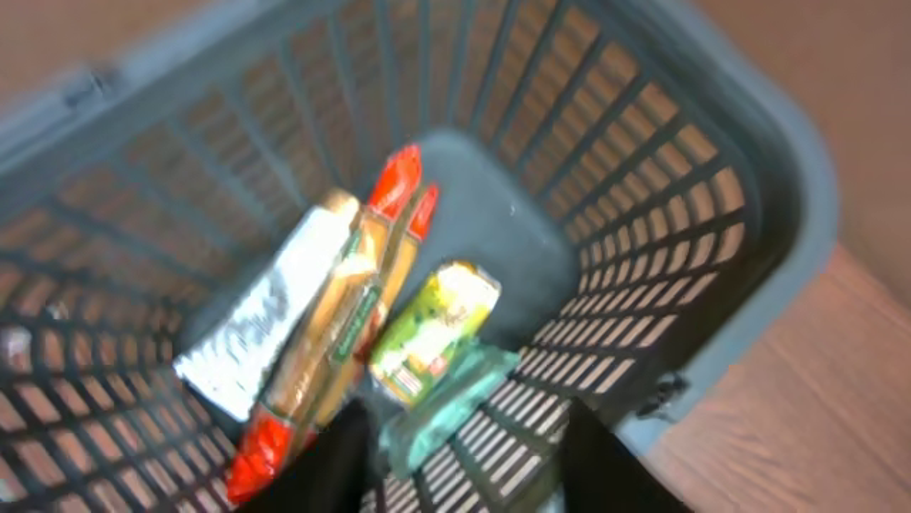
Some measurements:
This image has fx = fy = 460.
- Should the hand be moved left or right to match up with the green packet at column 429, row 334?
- Left
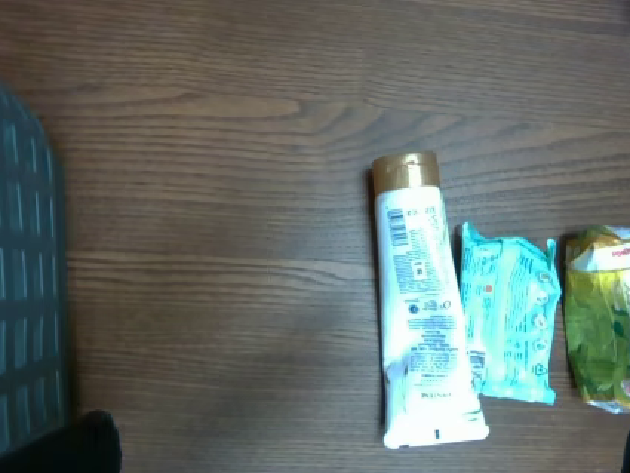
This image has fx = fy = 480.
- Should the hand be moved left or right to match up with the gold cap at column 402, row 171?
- Right
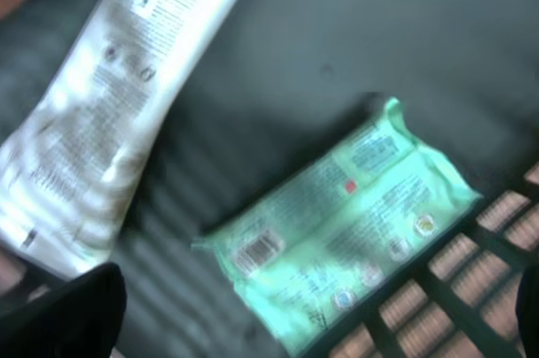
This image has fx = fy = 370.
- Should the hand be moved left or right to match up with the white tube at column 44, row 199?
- Left
